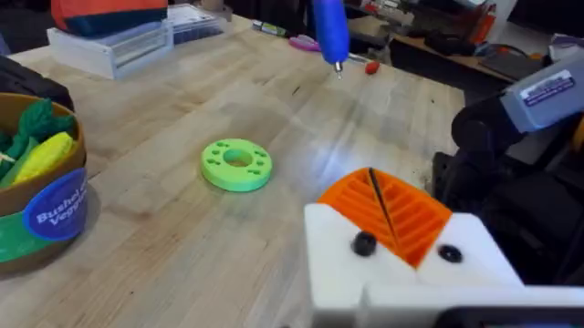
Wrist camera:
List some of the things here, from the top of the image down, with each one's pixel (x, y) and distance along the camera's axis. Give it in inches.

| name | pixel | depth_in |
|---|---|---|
| blue pen | [330, 20] | 16.9 |
| green marker | [260, 25] | 35.9 |
| pink scissors | [302, 42] | 34.3 |
| white plastic box | [118, 56] | 21.4 |
| yellow toy vegetable | [45, 156] | 9.7 |
| green plastic ring | [236, 165] | 16.9 |
| vegetable toy basket | [40, 215] | 9.7 |

